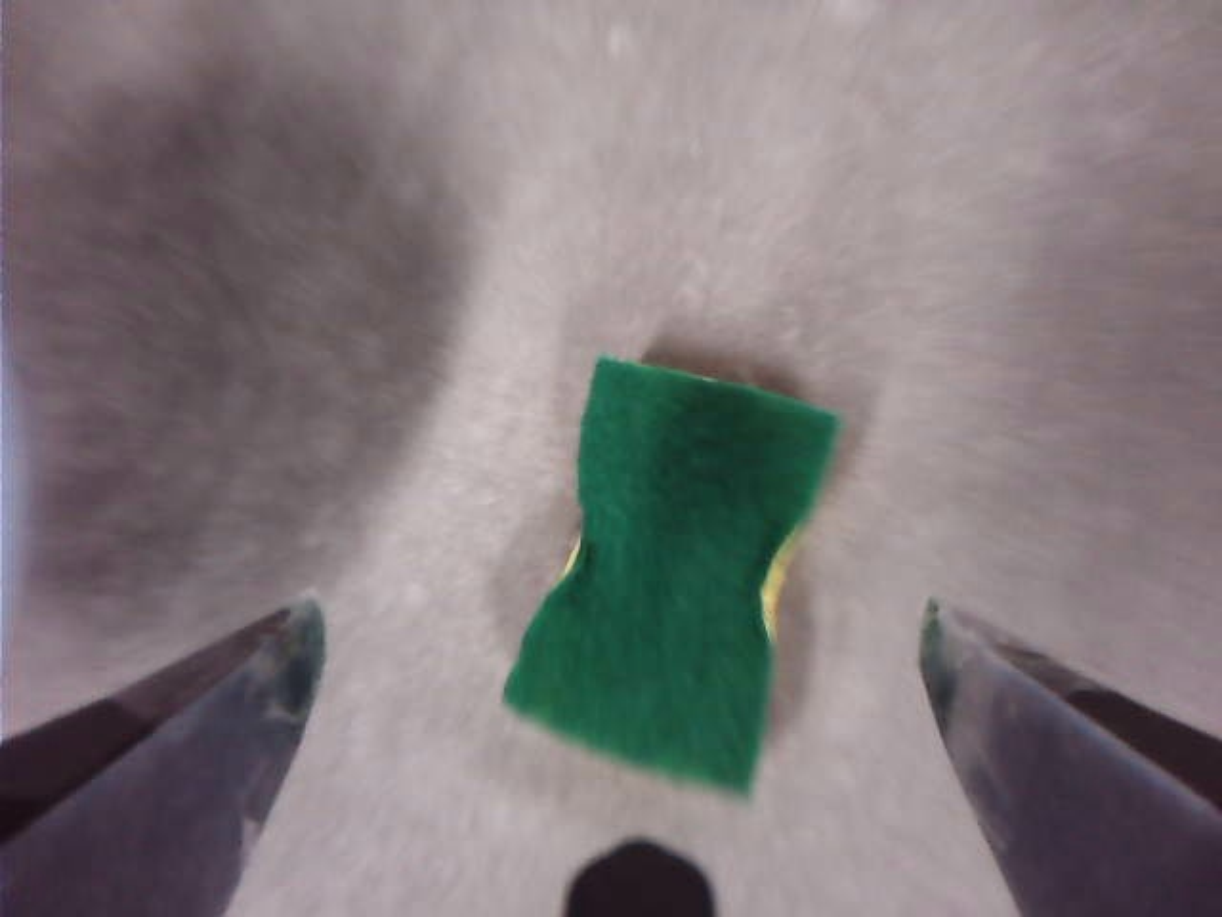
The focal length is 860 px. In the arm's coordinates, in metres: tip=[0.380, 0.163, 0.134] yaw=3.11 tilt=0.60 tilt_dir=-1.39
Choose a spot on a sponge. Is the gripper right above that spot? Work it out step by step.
Sponge: pixel (646, 648)
Where the gripper would land: (670, 630)
Offset right in the picture ≈ -0.006 m
Offset up in the picture ≈ -0.004 m
Picture right, in the arm's axes = (cos(yaw), sin(yaw)) = (cos(3.11), sin(3.11)) = (-1.000, 0.032)
Picture up, in the arm's axes = (-sin(yaw), cos(yaw)) = (-0.032, -1.000)
Move = offset right × picture right + offset up × picture up = -0.006 × (-1.000, 0.032) + (-0.004) × (-0.032, -1.000) = (0.006, 0.004) m
Goal = tip + move = (0.380, 0.163) + (0.006, 0.004) = (0.386, 0.167) m
Distance to move = √(0.006² + 0.004²) = 0.007 m
Lined up (within 0.02 m)? 0.007 < 0.02, so yes
